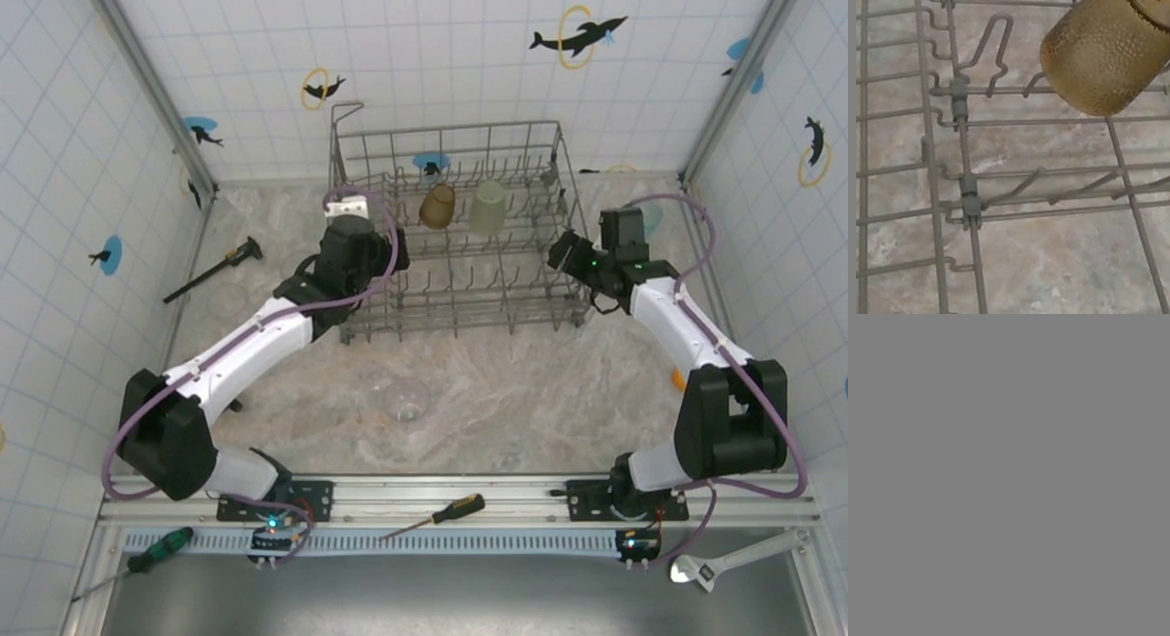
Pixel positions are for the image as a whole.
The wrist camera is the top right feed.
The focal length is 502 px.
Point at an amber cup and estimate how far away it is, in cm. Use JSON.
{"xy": [1115, 41], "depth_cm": 27.4}
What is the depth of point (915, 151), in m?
0.359
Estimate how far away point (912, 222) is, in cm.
32.8
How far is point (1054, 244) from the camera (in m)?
0.341
